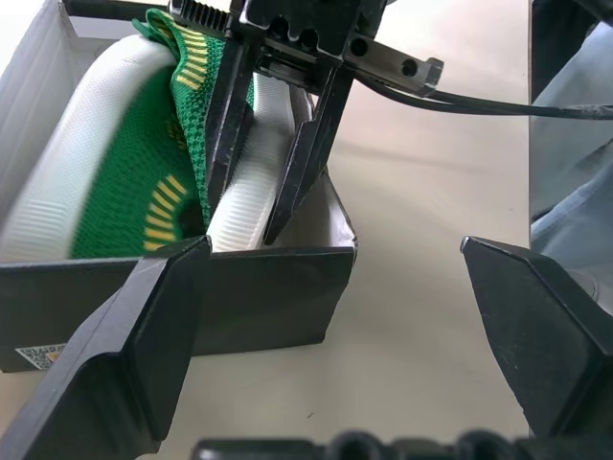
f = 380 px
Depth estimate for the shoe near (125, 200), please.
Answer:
About 14.8 cm.
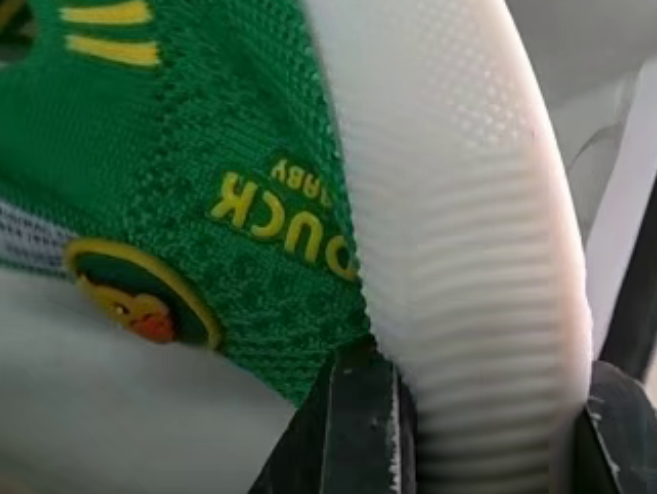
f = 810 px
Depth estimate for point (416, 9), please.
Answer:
About 8.4 cm.
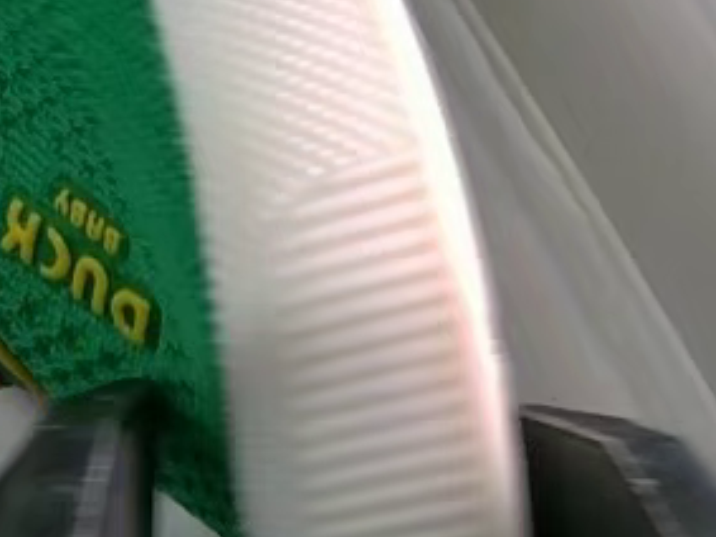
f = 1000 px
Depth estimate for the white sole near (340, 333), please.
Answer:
About 7.2 cm.
